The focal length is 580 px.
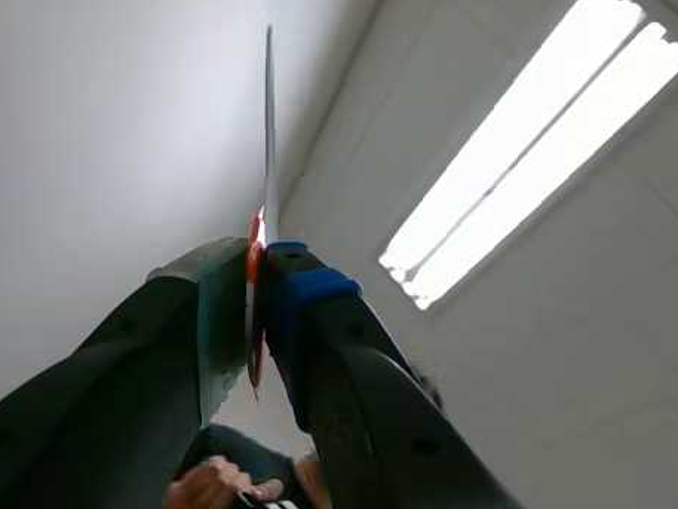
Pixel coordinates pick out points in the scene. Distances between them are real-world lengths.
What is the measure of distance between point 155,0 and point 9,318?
1089mm

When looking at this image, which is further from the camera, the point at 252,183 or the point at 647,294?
the point at 252,183

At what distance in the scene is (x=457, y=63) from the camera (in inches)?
59.45

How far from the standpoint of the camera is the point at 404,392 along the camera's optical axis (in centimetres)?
7.5

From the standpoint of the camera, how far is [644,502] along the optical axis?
5.469 feet

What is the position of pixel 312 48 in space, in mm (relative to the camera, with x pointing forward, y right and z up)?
(1616, -76, 579)

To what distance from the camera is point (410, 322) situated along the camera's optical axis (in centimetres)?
208.9

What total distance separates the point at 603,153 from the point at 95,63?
1123mm

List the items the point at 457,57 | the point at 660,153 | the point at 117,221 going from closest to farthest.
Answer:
the point at 660,153 < the point at 457,57 < the point at 117,221

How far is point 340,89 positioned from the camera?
6.128 ft

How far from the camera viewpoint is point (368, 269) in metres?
2.14

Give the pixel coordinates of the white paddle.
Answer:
(270, 115)

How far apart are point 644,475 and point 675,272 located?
25.61 inches

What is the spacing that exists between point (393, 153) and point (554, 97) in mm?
563

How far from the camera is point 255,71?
1.54m

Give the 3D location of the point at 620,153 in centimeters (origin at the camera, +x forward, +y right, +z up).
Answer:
(130.1, 62.3, 22.4)

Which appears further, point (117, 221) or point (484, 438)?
point (484, 438)

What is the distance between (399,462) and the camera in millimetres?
64
